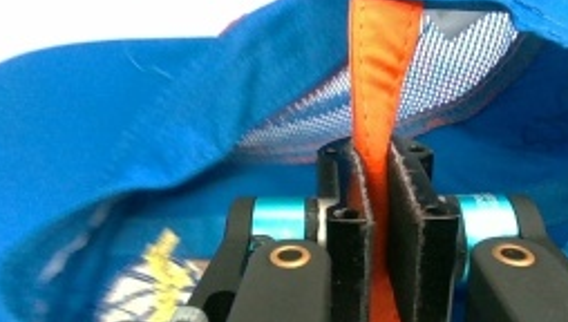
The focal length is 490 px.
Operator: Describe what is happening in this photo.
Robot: A black gripper with shiny teal parts is closed around a strip of orange material. Blue fabric with a pale mesh section surrounds it, and something with yellow and white on it is blurred at the lower left. The background at the upper left is bright white.
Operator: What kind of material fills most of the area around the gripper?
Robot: Blue fabric
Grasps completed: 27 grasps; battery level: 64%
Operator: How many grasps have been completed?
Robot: 27 grasps have been completed.
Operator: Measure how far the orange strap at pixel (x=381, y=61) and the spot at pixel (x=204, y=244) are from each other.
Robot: Somewhere around 8.6 centimeters.
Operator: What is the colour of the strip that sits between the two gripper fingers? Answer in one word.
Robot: Orange
